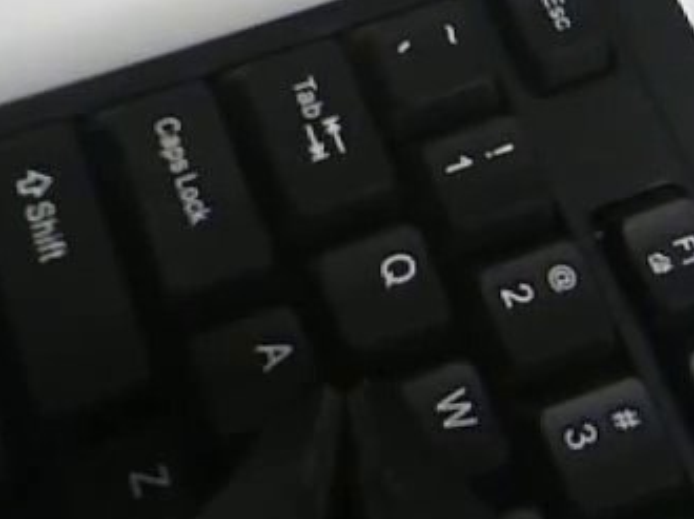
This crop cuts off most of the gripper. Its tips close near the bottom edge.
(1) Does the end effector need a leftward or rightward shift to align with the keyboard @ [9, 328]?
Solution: left
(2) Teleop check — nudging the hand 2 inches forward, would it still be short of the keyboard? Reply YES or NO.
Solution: NO
